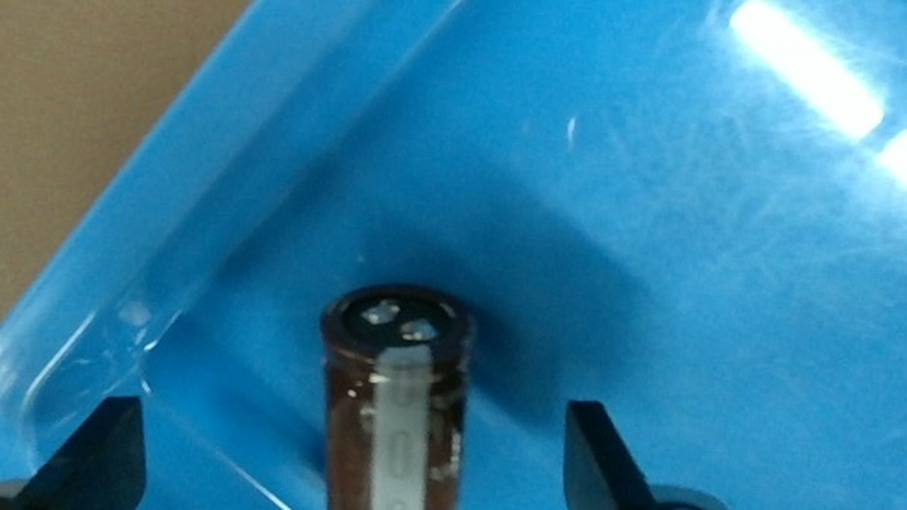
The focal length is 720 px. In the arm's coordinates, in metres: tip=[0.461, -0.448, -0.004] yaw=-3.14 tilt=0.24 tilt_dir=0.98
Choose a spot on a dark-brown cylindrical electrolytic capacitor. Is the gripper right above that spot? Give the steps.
Dark-brown cylindrical electrolytic capacitor: pixel (394, 440)
Going straight down, the gripper lands at: (354, 439)
Gap right in the image ≈ 0.013 m
Gap up in the image ≈ 0.020 m
Image right, in the arm's axes = (cos(yaw), sin(yaw)) = (cos(-3.14), sin(-3.14)) = (-1.000, -0.002)
Image up, in the arm's axes = (-sin(yaw), cos(yaw)) = (0.002, -1.000)
Move = gap right * image right + gap up * image up = 0.013 * (-1.000, -0.002) + 0.020 * (0.002, -1.000) = (-0.013, -0.020) m
Goal = tip + move = (0.461, -0.448) + (-0.013, -0.020) = (0.448, -0.468) m
Length of the move = sqrt((-0.013)^2 + (-0.020)^2) = 0.024 m
Lined up (within 0.02 m)? 0.024 >= 0.02, so no
